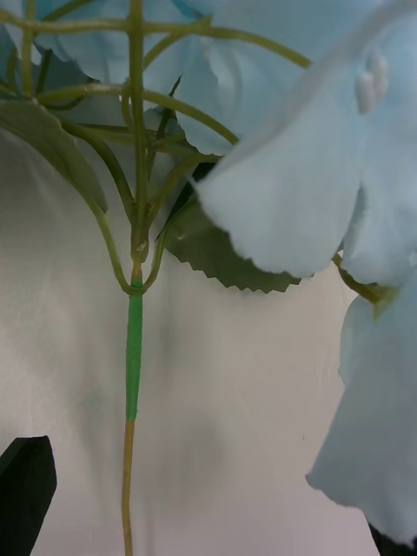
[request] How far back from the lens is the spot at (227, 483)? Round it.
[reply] 16 centimeters from the camera.
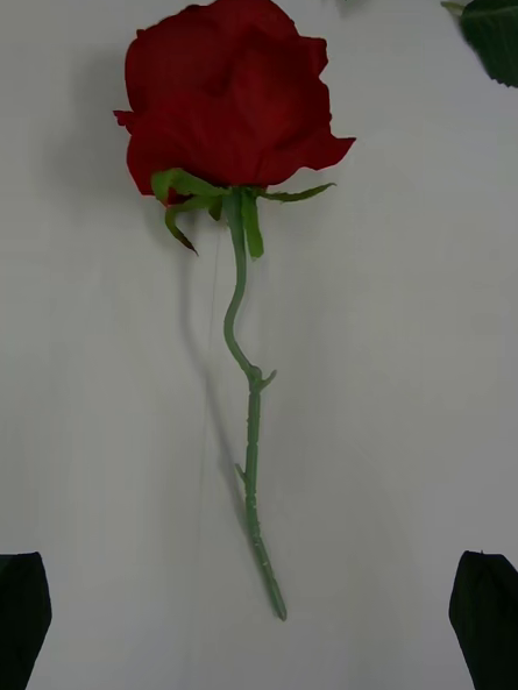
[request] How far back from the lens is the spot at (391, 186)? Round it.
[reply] 26 centimeters from the camera.
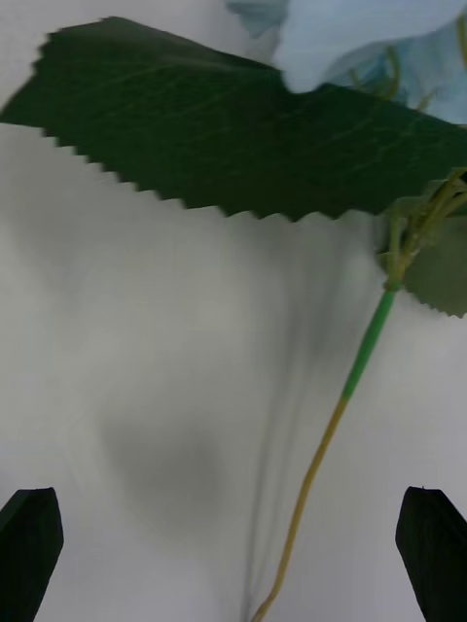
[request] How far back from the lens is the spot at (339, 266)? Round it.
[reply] 16 centimeters from the camera.
